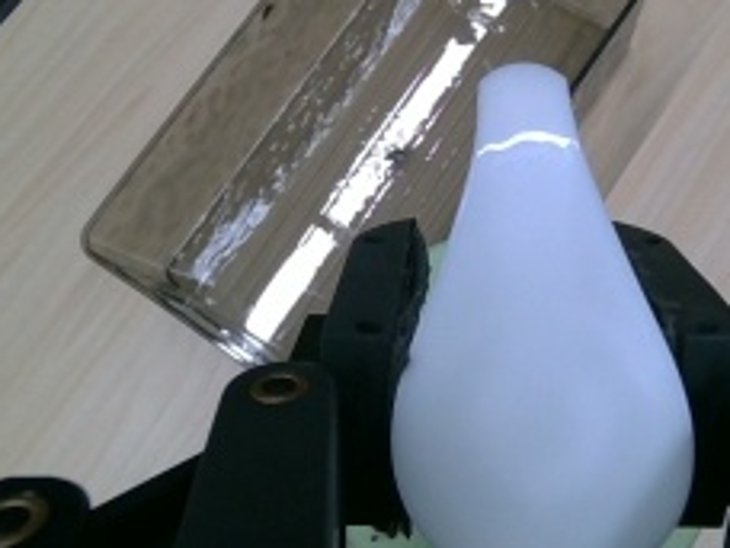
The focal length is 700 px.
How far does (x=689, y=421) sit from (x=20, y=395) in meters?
0.403

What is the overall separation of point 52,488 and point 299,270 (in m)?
0.322

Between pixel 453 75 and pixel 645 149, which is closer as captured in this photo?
pixel 645 149

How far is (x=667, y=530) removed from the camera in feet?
0.243

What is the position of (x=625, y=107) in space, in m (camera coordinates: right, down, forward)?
(0.145, -0.092, 0.369)

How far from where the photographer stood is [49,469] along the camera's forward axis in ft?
1.294

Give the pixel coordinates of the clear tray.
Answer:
[360, 113]

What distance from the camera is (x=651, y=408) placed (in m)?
0.074

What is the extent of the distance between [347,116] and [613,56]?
15.1cm

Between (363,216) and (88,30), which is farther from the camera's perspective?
(88,30)

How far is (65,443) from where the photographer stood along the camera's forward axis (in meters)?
0.395

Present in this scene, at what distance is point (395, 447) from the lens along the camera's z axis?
0.082 meters

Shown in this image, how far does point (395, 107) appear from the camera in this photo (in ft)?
1.297

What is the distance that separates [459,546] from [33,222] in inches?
16.17

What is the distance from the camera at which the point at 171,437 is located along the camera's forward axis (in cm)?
38.4

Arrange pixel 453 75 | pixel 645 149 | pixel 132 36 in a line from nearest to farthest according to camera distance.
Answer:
pixel 645 149, pixel 453 75, pixel 132 36

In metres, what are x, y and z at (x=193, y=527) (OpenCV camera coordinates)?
(-0.013, 0.020, 0.057)

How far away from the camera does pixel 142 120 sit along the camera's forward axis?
42.9cm
